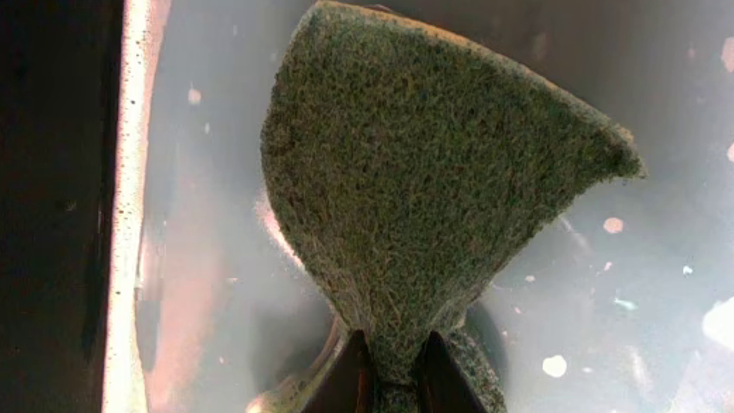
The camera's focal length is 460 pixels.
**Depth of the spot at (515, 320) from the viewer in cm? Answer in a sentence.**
Its depth is about 11.4cm.

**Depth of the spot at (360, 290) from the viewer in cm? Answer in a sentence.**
Its depth is about 8.4cm.

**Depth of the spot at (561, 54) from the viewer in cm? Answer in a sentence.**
Its depth is about 9.5cm.

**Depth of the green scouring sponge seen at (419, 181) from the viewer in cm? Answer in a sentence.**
Its depth is about 8.1cm.

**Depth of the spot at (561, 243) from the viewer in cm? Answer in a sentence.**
Its depth is about 10.7cm.

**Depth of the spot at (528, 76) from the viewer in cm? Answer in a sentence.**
Its depth is about 8.1cm.

